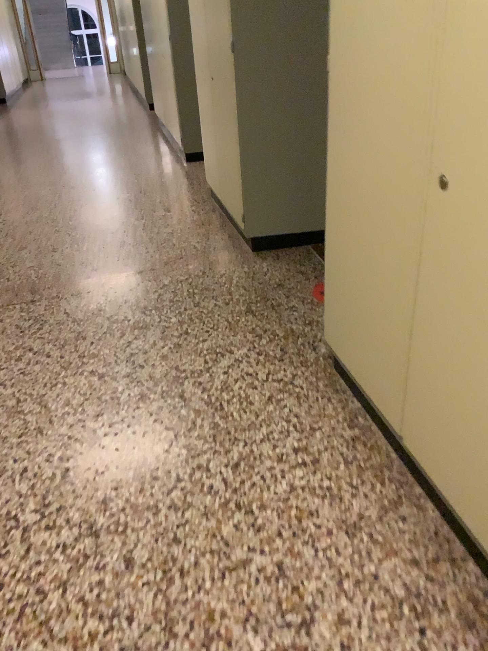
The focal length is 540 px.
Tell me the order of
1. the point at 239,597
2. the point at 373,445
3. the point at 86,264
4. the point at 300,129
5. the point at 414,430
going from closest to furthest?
the point at 239,597
the point at 414,430
the point at 373,445
the point at 300,129
the point at 86,264

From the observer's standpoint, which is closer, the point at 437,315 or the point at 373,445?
the point at 437,315

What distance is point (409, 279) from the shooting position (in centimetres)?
141

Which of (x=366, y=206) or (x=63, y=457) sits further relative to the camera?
(x=63, y=457)

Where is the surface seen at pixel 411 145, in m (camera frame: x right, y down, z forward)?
(0.41, -0.42, 1.29)

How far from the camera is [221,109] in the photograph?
3420 mm

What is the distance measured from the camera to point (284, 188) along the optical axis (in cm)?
320

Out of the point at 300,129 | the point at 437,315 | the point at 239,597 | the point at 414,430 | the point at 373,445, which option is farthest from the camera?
the point at 300,129

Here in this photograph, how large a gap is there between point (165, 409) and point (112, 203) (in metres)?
2.81

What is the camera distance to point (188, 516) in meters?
1.65

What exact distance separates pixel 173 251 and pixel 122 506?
2.06 metres

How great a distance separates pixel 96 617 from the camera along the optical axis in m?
1.39

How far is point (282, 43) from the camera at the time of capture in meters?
2.86

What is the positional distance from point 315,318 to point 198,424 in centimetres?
89

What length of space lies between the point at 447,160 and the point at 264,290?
180 centimetres

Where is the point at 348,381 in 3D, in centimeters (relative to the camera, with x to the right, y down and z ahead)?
(41, 24, 207)

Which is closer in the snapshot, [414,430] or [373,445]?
[414,430]

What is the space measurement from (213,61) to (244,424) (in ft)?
7.78

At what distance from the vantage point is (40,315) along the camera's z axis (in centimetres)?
287

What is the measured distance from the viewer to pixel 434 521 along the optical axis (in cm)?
155

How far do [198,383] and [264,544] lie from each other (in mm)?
834

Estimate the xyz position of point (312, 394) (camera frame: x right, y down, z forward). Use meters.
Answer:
(0.27, 0.30, 2.12)

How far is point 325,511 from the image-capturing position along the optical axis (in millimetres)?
1622
